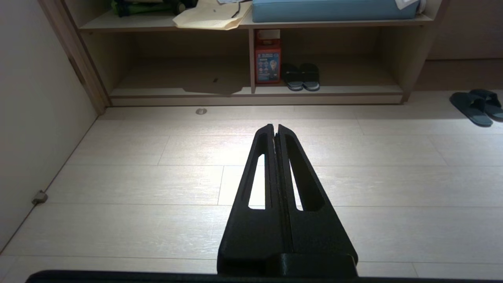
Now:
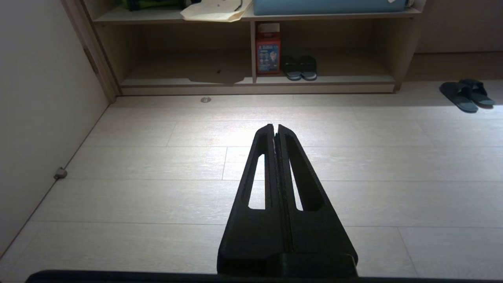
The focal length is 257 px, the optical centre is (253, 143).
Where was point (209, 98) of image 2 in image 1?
[205, 109]
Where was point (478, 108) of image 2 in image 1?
[493, 122]
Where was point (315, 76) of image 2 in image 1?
[318, 86]
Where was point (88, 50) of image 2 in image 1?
[73, 60]
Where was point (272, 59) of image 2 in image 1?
[272, 68]
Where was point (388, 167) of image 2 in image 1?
[399, 190]
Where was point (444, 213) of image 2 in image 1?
[463, 246]
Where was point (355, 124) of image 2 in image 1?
[362, 140]
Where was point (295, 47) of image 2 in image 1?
[296, 54]
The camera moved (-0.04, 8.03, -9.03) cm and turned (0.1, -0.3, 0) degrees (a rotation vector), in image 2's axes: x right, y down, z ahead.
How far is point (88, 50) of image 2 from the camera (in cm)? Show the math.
Same point in image 1: (73, 60)
Lens distortion: small
With the camera's turn undone = (73, 60) rotated by (-0.1, 0.3, 0) degrees = (75, 61)
Shift in x = 75 - 88 = -13 px
Pixels from centre = 75 - 253 = -178 px
Depth = (focal length * move right - pixels from centre * move ahead) / shift = (257 * (-0.04) - (-178) * (-9.03)) / (-13) = (-10.28 - 1607.34) / (-13) = -1617.62 / (-13) = 124.4 cm
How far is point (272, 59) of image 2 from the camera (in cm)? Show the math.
Same point in image 1: (272, 68)
Lens distortion: small
With the camera's turn undone = (272, 68) rotated by (-0.1, 0.3, 0) degrees = (273, 68)
Shift in y = 68 - 59 = 9 px, too small to triangulate
Depth ≈ 145.8 cm
